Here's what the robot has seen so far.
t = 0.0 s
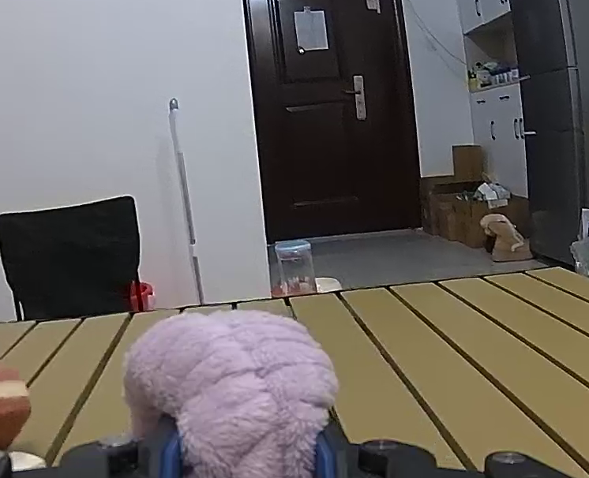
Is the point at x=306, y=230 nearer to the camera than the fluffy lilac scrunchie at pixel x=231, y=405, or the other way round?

The fluffy lilac scrunchie at pixel x=231, y=405

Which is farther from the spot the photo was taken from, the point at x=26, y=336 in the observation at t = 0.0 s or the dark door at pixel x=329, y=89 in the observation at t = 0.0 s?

The dark door at pixel x=329, y=89 in the observation at t = 0.0 s

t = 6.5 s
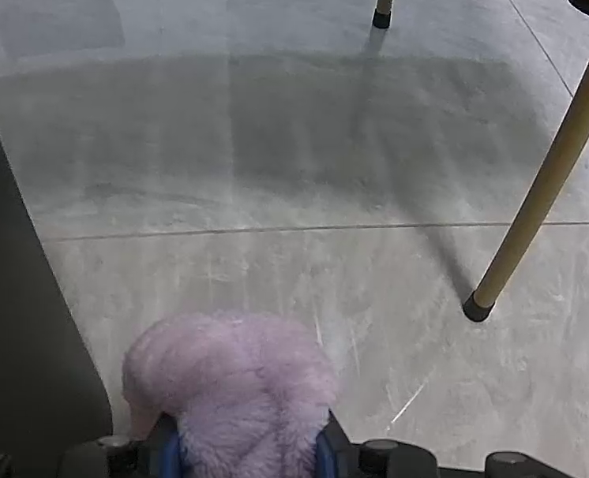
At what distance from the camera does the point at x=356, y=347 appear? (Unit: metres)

~0.46 m

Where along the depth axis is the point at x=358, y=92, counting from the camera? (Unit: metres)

~0.65 m

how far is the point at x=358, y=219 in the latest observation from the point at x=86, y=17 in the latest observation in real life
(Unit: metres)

~0.47 m

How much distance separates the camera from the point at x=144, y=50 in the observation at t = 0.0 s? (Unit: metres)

~1.74 m

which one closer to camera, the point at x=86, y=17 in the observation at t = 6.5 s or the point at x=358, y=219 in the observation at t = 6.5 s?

The point at x=358, y=219 in the observation at t = 6.5 s

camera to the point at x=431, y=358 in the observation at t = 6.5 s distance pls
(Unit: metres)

~0.46 m

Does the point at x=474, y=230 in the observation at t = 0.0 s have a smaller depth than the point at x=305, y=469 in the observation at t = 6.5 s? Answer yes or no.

No

